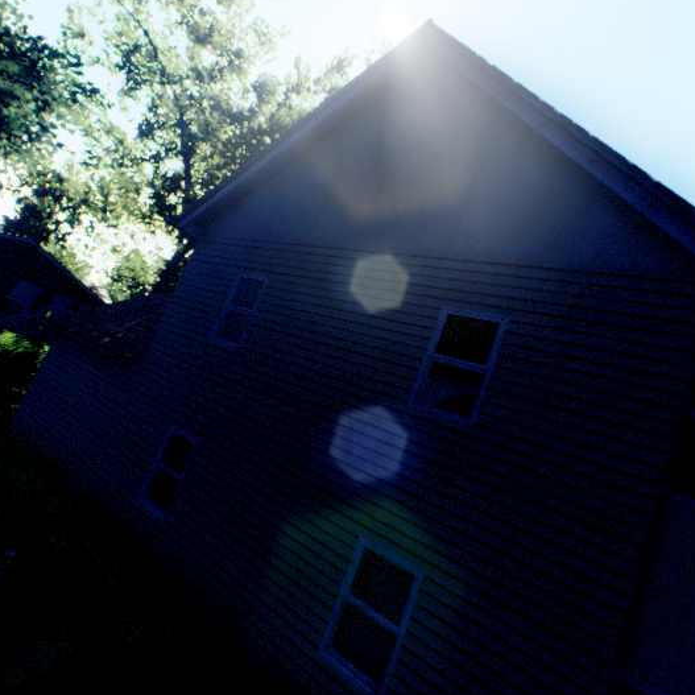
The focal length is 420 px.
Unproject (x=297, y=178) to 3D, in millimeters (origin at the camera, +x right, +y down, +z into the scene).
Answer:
(-1076, -3718, 9449)

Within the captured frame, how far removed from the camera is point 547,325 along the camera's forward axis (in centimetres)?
538

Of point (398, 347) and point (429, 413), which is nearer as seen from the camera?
point (429, 413)

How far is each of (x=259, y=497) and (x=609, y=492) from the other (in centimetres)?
513

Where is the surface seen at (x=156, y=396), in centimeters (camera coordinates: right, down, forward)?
(-416, 108, 955)

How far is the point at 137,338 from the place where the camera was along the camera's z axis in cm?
1145

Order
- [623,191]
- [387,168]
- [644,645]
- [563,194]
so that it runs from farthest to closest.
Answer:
[387,168] → [563,194] → [623,191] → [644,645]

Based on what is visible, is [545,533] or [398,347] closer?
[545,533]

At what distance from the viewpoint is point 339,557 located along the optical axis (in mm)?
5908

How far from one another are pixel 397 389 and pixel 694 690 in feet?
14.8

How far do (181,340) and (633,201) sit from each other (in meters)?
8.80

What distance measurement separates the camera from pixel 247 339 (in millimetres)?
8543

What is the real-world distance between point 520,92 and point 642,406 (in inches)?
188

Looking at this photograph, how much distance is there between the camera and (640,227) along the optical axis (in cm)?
515

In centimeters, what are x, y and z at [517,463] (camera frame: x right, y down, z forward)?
(209, 142, 503)

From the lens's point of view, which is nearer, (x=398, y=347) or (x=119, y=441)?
(x=398, y=347)

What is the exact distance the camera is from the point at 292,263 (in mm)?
8588

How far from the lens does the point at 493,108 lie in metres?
7.09

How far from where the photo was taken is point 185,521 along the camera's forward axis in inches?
306

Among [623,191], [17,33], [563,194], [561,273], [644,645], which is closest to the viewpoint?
[644,645]

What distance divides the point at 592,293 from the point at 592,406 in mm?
1473

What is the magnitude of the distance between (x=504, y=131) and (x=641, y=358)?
4.33 m

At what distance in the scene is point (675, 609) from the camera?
4.19 m
